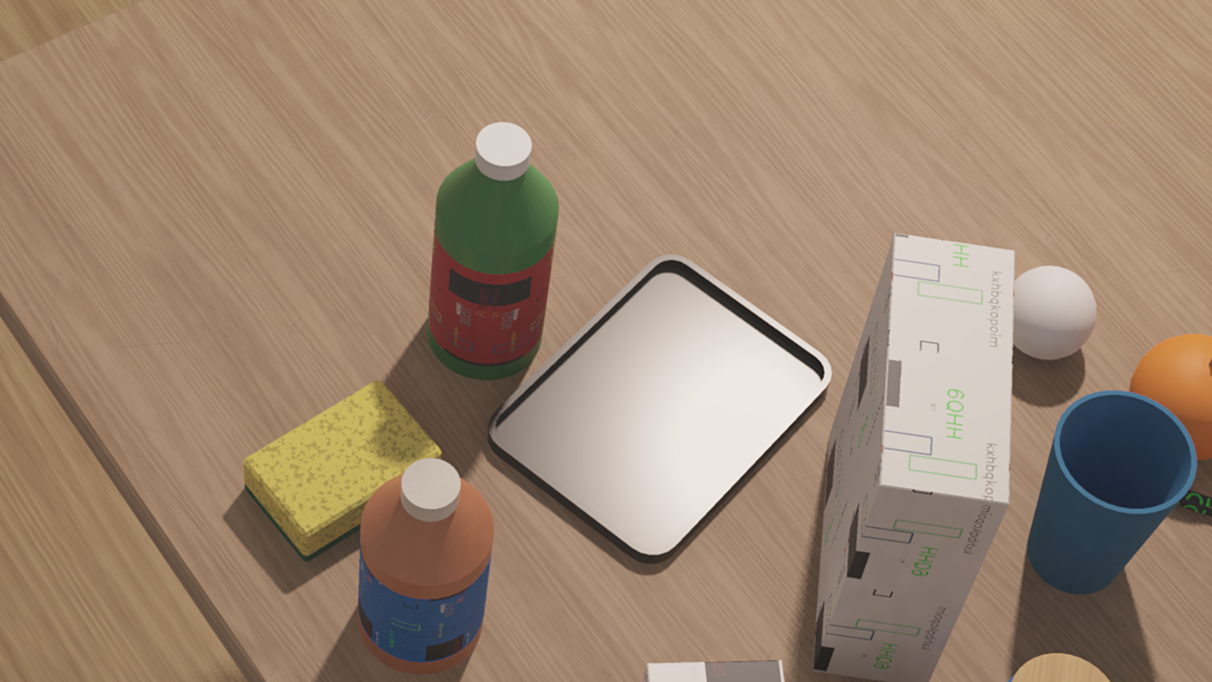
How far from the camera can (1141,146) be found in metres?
1.654

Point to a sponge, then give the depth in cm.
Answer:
[334,467], 142.4 cm

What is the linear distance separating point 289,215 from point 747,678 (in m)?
0.415

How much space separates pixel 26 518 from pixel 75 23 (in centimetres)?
61.6

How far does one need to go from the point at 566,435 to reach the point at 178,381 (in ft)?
0.751

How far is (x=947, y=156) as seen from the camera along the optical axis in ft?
5.361

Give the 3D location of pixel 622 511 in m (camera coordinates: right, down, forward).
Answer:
(0.009, 0.098, 1.459)

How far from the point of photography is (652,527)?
1.455 m

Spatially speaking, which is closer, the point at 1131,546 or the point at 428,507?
the point at 428,507

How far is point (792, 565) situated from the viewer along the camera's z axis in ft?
4.769

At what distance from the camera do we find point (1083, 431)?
1.424 m

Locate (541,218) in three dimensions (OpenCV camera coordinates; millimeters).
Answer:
(-36, -68, 1403)

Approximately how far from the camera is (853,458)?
4.503 ft

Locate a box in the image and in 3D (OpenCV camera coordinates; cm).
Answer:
(917, 460), at (15.4, 5.9, 125.9)

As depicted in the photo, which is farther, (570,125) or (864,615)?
(570,125)

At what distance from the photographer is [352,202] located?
156.7cm

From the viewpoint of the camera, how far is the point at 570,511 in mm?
1459

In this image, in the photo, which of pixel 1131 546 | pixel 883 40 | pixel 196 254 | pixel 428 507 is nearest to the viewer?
pixel 428 507

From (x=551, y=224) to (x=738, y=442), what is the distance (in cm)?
18.4
